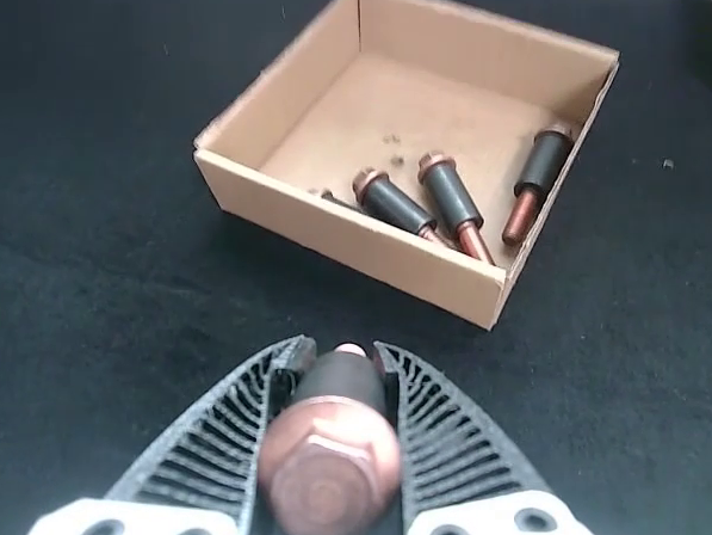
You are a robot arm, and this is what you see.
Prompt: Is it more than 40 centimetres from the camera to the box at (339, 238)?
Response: No.

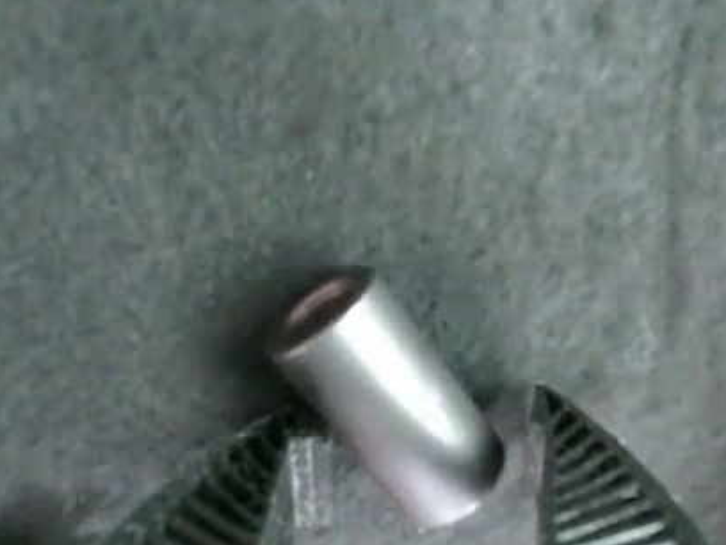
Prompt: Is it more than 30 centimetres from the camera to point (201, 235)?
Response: No.

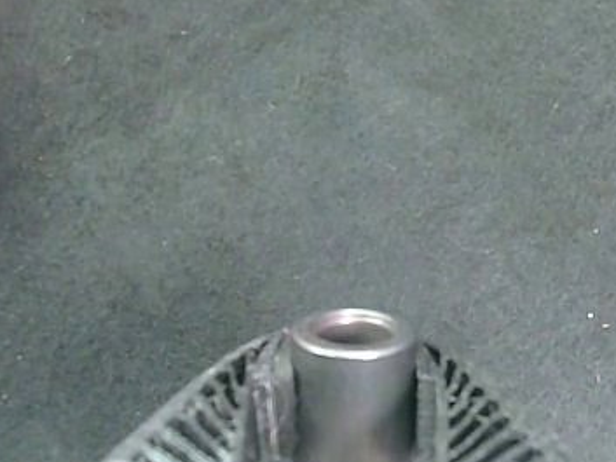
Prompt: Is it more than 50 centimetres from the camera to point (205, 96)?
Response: No.

